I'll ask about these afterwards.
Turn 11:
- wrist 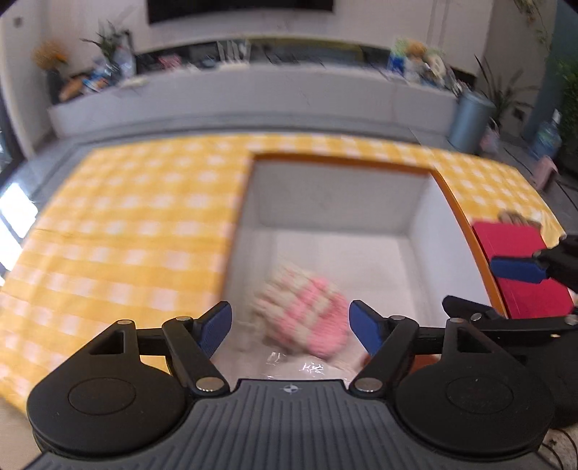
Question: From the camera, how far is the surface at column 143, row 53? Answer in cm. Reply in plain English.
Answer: About 136 cm.

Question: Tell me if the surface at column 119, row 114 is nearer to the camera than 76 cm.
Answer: no

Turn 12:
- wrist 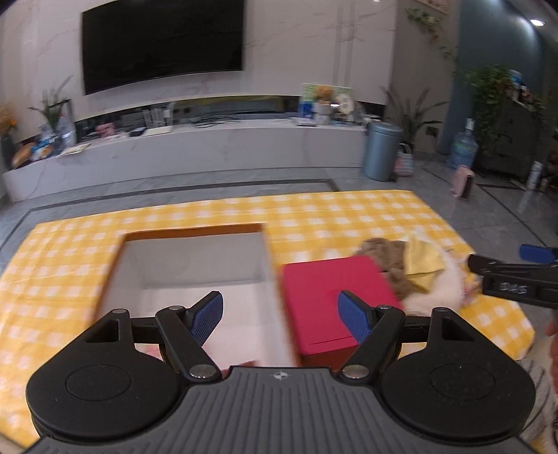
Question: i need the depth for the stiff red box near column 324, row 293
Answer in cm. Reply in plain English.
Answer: Depth: 27 cm.

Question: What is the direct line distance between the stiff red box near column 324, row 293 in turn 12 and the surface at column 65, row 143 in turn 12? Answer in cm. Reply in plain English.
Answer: Approximately 217 cm.

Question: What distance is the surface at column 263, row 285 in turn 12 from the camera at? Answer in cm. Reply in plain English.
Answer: The surface at column 263, row 285 in turn 12 sits about 41 cm away.

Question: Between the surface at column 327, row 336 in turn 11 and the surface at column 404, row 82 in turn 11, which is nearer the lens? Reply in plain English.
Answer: The surface at column 327, row 336 in turn 11 is nearer the lens.

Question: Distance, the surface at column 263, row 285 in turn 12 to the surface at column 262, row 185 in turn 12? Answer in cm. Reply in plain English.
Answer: I get 119 cm.

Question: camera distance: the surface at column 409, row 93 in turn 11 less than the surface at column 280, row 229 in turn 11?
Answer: no

